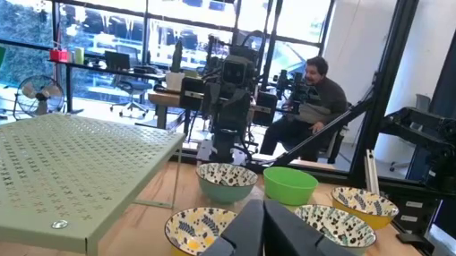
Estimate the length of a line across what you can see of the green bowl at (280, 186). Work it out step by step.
Real size ≈ 10.1 cm
Edge pixels: (264, 181), (312, 191)
Size in pixels = √((312 − 264)² + (191 − 181)²) = 49 px
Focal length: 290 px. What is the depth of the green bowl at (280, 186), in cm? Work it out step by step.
Distance = focal length × real size / size in pixels = 290 × 10.1 / 49 = 59.8 cm
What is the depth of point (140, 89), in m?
3.740
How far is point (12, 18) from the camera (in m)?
3.598
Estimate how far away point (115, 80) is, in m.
3.731
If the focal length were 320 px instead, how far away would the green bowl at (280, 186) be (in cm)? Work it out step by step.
Distance = focal length × real size / size in pixels = 320 × 10.1 / 49 = 66.0 cm
